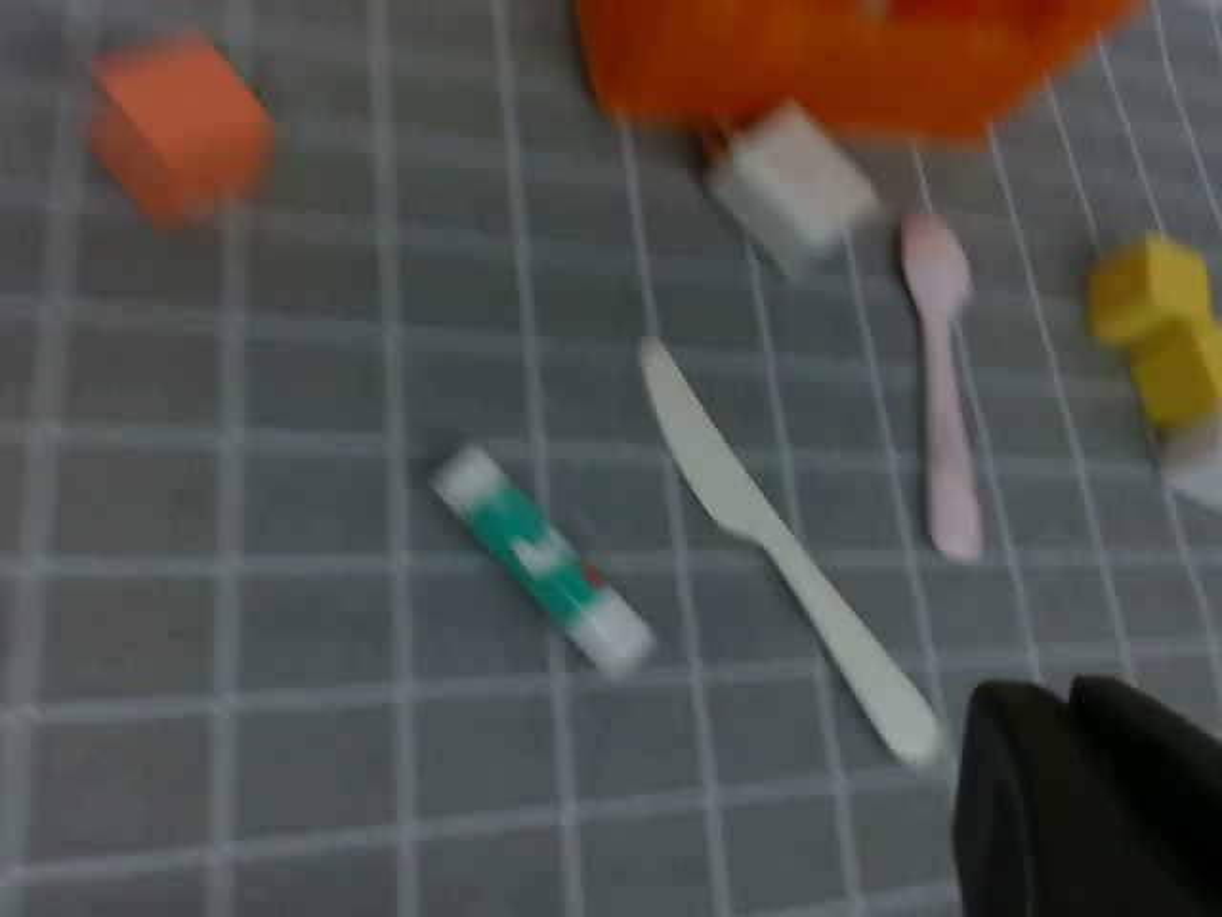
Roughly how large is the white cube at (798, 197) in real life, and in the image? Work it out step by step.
Real span ≈ 5.6 cm
Endpoints: (741, 136), (839, 240)
Span in pixels = √((839 − 741)² + (240 − 136)²) = 143 px
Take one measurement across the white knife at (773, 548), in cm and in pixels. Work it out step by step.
Real span ≈ 17.1 cm
Endpoints: (643, 373), (931, 761)
Span in pixels = √((931 − 643)² + (761 − 373)²) = 483 px
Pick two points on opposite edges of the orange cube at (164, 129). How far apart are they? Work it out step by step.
Real span ≈ 5.1 cm
Endpoints: (100, 156), (252, 94)
Span in pixels = √((252 − 100)² + (156 − 94)²) = 164 px
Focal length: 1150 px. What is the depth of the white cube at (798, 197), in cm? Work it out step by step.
Depth = focal length × real span ÷ span in pixels = 1150 × 5.6 ÷ 143 = 45.0 cm
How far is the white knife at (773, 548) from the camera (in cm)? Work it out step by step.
Depth = focal length × real span ÷ span in pixels = 1150 × 17.1 ÷ 483 = 40.7 cm
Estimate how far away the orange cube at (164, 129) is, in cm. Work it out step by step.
Depth = focal length × real span ÷ span in pixels = 1150 × 5.1 ÷ 164 = 35.8 cm
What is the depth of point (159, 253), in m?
0.36
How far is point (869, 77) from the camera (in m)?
0.46
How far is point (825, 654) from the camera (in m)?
0.41
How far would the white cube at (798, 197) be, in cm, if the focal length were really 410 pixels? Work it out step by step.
Depth = focal length × real span ÷ span in pixels = 410 × 5.6 ÷ 143 = 16.1 cm
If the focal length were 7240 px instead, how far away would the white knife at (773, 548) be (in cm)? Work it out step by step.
Depth = focal length × real span ÷ span in pixels = 7240 × 17.1 ÷ 483 = 256.3 cm
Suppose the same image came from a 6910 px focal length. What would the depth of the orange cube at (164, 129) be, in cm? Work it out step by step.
Depth = focal length × real span ÷ span in pixels = 6910 × 5.1 ÷ 164 = 214.9 cm
